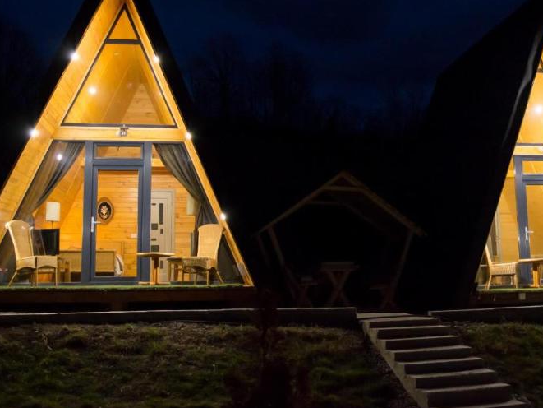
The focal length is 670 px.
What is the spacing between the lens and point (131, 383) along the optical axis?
7.30 meters

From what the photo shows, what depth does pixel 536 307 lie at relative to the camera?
9.47 metres

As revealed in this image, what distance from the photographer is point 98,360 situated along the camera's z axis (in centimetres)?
781

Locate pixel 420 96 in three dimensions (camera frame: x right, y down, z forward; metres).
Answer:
(7.64, -5.51, 33.75)

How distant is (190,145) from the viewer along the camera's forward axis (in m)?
11.7

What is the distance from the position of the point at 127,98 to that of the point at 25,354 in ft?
18.5

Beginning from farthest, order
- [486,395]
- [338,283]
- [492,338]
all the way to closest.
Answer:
[338,283] → [492,338] → [486,395]

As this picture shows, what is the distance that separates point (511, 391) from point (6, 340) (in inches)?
230

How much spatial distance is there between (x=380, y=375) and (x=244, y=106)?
24.9 m

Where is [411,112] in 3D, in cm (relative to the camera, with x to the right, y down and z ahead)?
(714, -466, 3345)

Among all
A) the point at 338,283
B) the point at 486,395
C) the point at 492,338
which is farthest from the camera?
the point at 338,283

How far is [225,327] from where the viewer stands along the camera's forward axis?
8735 mm

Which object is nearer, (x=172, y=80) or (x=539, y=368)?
(x=539, y=368)

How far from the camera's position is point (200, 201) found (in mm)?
11878

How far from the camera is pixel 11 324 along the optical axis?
8854 millimetres

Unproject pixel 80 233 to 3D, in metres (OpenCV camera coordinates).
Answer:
(-3.42, 0.51, 12.34)

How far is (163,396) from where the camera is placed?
7046 millimetres

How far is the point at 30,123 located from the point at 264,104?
22238 mm

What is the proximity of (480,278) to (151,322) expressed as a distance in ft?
20.0

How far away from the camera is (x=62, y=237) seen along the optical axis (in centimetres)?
1227

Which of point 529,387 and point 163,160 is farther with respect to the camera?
point 163,160

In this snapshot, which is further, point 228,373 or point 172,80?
point 172,80

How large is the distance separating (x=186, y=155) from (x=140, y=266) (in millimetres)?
2058
